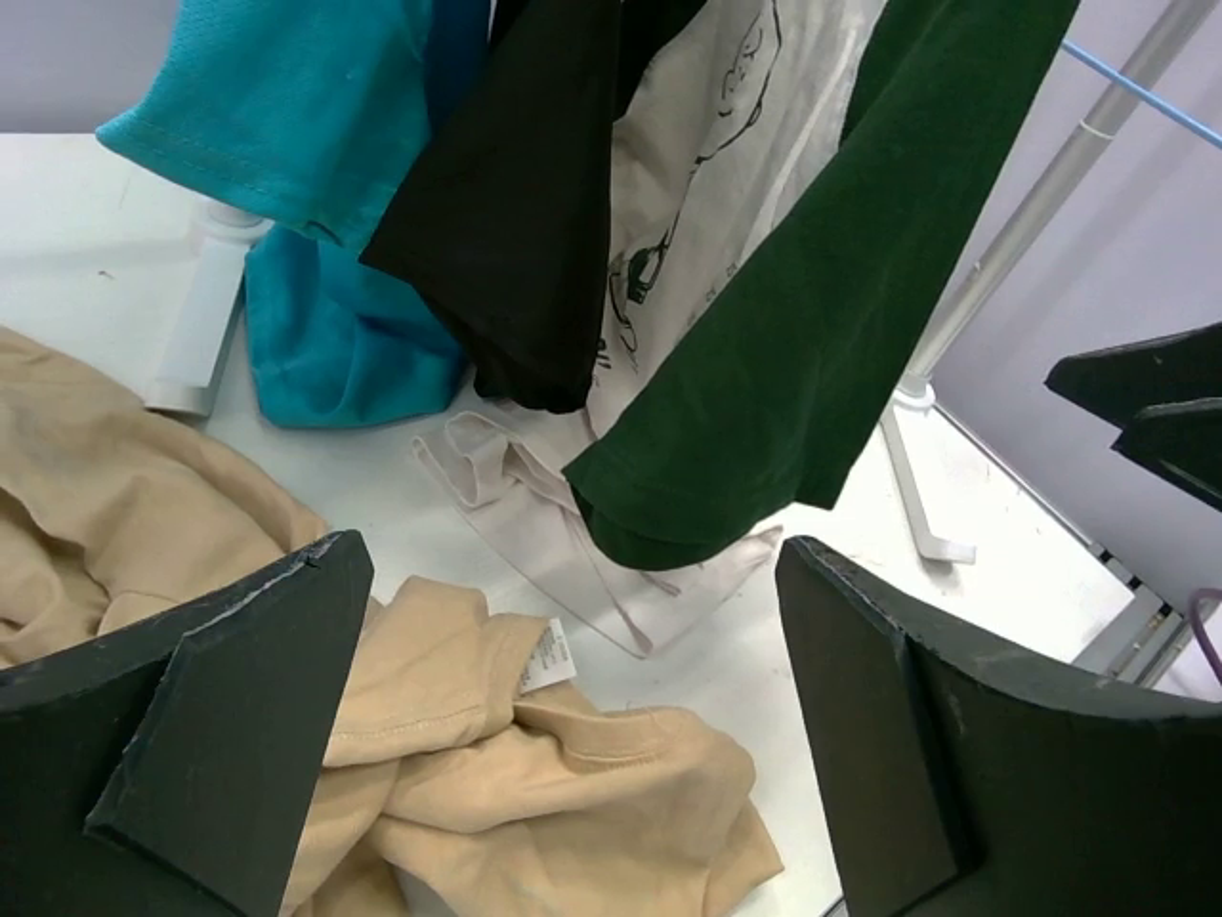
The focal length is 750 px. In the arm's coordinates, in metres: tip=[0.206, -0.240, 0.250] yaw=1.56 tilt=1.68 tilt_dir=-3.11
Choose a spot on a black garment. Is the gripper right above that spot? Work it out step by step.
Black garment: pixel (493, 224)
Where the gripper would land: (408, 865)
Error right in the picture ≈ -0.028 m, ignoring height (the point only appears right of the landing spot because of the viewpoint)
Error up in the picture ≈ 0.173 m
Picture right, in the arm's axes = (cos(yaw), sin(yaw)) = (cos(1.56), sin(1.56)) = (0.011, 1.000)
Picture up, in the arm's axes = (-sin(yaw), cos(yaw)) = (-1.000, 0.011)
Move = error right × picture right + error up × picture up = -0.028 × (0.011, 1.000) + 0.173 × (-1.000, 0.011) = (-0.173, -0.026) m
Target = tip + move = (0.206, -0.240) + (-0.173, -0.026) = (0.033, -0.266) m
Length of the move = √((-0.173)² + (-0.026)²) = 0.175 m
Lined up (within 0.02 m)? 0.175 ≥ 0.02, so no
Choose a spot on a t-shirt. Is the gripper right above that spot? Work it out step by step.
T-shirt: pixel (753, 421)
Where the gripper would land: (408, 865)
Error right in the picture ≈ 0.090 m
Error up in the picture ≈ 0.134 m
Picture right, in the arm's axes = (cos(yaw), sin(yaw)) = (cos(1.56), sin(1.56)) = (0.011, 1.000)
Picture up, in the arm's axes = (-sin(yaw), cos(yaw)) = (-1.000, 0.011)
Move = error right × picture right + error up × picture up = 0.090 × (0.011, 1.000) + 0.134 × (-1.000, 0.011) = (-0.133, 0.091) m
Target = tip + move = (0.206, -0.240) + (-0.133, 0.091) = (0.073, -0.149) m
Length of the move = √((-0.133)² + 0.091²) = 0.161 m
Lined up (within 0.02 m)? 0.161 ≥ 0.02, so no
